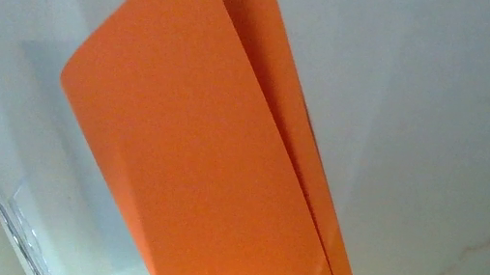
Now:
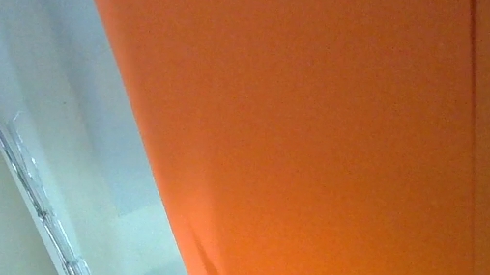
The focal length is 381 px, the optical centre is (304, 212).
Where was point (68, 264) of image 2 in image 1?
out of view
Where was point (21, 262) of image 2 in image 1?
out of view
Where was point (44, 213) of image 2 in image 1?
out of view
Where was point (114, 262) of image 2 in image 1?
out of view
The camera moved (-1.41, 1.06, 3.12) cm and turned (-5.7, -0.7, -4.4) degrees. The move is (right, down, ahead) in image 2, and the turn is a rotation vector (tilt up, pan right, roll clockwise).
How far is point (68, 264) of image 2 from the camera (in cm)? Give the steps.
Same point in image 1: out of view, so can't triangulate
Depth by eye ~ 39.5 cm
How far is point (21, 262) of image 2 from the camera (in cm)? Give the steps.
Same point in image 1: out of view, so can't triangulate
Depth by eye ~ 58.6 cm
